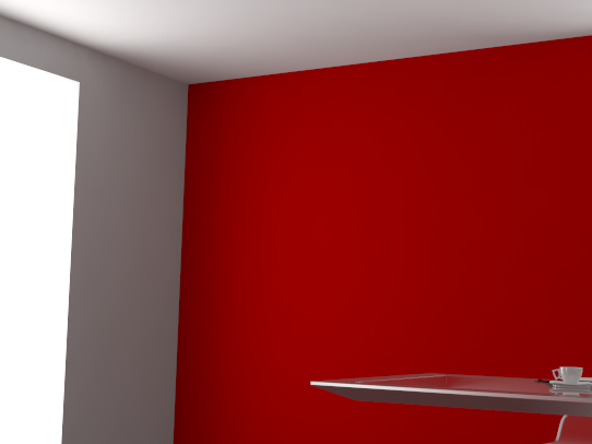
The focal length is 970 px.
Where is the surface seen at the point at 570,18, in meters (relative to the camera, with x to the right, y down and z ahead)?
(1.27, -0.94, 4.45)

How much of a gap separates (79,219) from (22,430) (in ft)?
3.80

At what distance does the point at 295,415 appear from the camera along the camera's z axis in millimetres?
5343

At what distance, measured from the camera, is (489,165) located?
489cm

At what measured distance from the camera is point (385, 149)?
206 inches

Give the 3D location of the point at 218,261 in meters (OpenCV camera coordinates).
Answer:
(-0.45, 0.24, 5.74)

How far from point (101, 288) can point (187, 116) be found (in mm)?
1271

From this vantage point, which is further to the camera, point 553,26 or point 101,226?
point 101,226

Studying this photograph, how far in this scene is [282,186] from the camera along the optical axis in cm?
555

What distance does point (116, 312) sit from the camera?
540 centimetres

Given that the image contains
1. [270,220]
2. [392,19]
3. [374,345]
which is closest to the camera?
[392,19]

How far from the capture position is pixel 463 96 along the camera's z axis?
16.4 feet

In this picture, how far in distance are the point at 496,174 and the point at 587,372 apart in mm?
1081

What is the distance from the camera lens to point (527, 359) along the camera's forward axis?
4674 mm

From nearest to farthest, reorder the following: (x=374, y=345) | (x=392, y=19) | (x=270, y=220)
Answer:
(x=392, y=19), (x=374, y=345), (x=270, y=220)

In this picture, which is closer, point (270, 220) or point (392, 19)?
point (392, 19)

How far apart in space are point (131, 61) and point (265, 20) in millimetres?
1160

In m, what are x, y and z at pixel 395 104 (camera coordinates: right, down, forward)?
(0.54, -0.63, 5.22)

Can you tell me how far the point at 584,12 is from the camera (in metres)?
4.36

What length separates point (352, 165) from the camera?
532cm

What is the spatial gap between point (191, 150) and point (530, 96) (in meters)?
2.13

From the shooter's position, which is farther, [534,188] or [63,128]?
[63,128]

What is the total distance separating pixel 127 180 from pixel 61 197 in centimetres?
43
